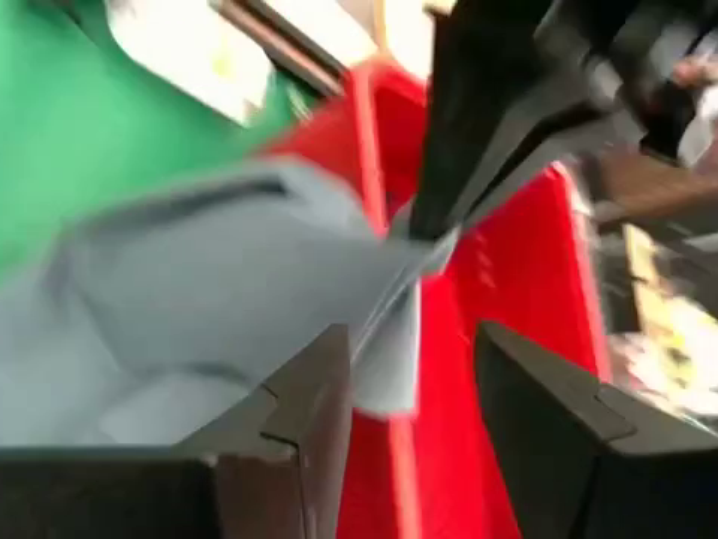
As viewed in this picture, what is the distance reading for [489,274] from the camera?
2.446 feet

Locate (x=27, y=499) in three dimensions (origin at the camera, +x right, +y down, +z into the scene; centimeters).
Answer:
(-2.4, 1.7, 3.6)

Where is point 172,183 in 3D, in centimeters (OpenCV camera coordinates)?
(-17.7, -8.2, 46.4)

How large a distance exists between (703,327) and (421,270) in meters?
3.96

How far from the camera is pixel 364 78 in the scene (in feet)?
1.31

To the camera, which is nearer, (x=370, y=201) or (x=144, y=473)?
(x=144, y=473)

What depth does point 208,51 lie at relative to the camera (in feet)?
1.53

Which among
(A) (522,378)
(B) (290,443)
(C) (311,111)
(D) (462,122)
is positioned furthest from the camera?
(C) (311,111)

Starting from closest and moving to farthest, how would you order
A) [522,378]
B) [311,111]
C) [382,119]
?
[522,378], [382,119], [311,111]

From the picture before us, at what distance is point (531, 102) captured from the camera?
147mm

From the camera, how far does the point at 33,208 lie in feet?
1.20

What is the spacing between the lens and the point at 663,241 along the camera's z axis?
3.55 meters

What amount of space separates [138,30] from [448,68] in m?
0.37

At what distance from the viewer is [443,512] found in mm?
626

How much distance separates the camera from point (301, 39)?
25.42 inches

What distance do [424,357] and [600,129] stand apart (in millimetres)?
537

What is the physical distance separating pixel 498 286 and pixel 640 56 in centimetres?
61.3

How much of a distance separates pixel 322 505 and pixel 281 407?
0.02m

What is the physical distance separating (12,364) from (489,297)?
0.60 metres

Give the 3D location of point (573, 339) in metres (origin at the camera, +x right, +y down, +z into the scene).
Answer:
(0.290, 0.094, 0.655)

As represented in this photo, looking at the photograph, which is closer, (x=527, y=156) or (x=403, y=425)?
(x=527, y=156)

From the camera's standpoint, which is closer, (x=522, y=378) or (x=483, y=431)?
(x=522, y=378)

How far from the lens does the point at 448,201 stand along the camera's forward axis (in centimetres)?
16.7
